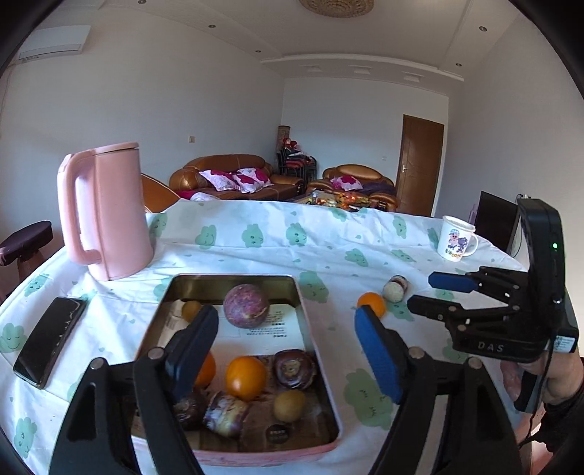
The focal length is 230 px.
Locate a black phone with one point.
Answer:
[50, 339]

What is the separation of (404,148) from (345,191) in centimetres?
181.4

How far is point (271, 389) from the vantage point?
170mm

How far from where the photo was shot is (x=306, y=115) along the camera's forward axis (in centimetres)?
412.4

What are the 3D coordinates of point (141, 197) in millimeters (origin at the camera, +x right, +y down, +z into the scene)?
(-249, -90, 319)

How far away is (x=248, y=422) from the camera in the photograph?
0.137 meters

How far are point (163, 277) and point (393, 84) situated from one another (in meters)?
4.989

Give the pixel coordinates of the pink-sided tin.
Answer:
(234, 283)

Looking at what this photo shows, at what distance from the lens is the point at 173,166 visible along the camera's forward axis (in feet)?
7.850

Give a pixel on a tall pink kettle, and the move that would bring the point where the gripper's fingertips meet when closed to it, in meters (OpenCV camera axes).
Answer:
(108, 211), offset (-0.267, -0.093, 0.125)

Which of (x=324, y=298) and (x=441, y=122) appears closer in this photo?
(x=324, y=298)

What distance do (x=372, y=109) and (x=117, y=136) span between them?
14.061 ft

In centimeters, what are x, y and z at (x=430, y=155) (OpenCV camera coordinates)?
(283.3, -185.0, 341.5)

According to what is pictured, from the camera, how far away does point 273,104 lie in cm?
393.4

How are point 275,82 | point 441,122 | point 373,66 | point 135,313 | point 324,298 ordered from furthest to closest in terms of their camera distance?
point 275,82 > point 441,122 > point 373,66 > point 324,298 > point 135,313

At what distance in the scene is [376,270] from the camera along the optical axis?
15.15 inches

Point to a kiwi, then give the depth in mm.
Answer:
(288, 405), 138 mm

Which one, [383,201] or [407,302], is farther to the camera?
[383,201]

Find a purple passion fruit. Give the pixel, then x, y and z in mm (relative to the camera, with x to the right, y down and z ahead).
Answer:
(246, 306), at (-40, 56, 217)

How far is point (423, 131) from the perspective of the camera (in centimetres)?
330.1

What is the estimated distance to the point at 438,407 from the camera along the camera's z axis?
137 mm

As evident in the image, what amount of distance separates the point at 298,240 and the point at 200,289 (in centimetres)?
25.5
